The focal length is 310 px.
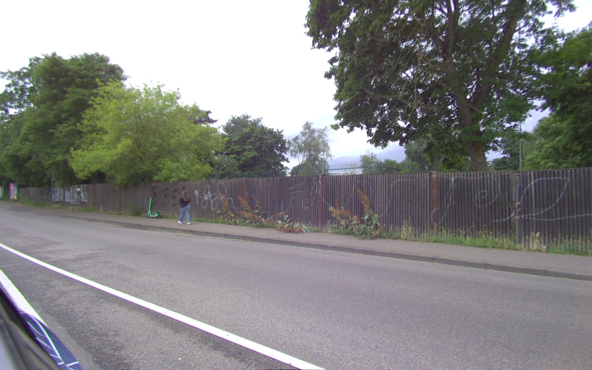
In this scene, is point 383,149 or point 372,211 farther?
point 383,149

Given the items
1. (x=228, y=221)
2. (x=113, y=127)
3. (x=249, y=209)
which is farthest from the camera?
(x=113, y=127)

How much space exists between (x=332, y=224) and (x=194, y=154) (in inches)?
563

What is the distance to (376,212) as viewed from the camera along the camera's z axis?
10.3 meters

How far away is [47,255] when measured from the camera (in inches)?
290

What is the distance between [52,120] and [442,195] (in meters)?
25.4

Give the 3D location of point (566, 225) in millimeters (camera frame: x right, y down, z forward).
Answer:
(6722, 978, 7510)

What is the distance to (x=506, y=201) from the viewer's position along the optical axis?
8.14 m

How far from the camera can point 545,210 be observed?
772 cm

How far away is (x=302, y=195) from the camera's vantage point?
12056 mm

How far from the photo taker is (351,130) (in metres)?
17.8

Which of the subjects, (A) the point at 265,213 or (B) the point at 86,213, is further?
(B) the point at 86,213

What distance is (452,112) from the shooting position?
16.4 m

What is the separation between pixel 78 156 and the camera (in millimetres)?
19816

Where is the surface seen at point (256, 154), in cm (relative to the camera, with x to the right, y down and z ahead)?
(-735, -612, 6466)

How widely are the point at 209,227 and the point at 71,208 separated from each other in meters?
18.4

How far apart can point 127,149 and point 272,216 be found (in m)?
8.94

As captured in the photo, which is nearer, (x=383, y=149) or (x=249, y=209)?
(x=249, y=209)

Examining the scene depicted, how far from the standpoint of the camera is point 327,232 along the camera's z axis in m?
11.1

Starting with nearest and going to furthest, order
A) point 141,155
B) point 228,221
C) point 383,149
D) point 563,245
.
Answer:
point 563,245
point 228,221
point 141,155
point 383,149

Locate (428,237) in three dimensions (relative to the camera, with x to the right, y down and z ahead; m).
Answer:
(4.06, 1.55, 9.12)

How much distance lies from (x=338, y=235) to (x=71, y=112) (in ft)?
72.5

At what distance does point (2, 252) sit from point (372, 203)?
10.5 m
